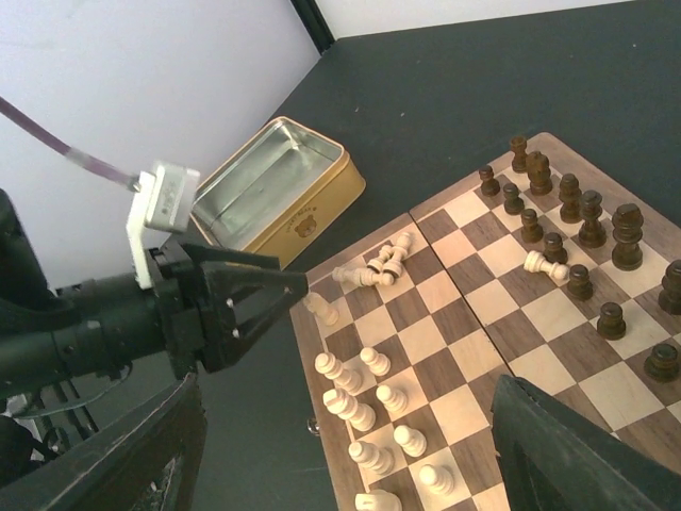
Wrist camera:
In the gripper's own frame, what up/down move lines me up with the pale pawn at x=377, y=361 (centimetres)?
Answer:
Down by 13.1 cm.
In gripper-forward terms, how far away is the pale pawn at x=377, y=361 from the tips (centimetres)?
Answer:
17.0 cm.
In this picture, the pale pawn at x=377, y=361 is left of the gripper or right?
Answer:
Right.
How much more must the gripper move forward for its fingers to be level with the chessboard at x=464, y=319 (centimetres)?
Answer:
18.6 cm.
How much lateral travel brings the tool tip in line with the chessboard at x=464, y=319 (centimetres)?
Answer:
Right by 8.8 cm.
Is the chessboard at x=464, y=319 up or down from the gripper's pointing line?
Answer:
Down.
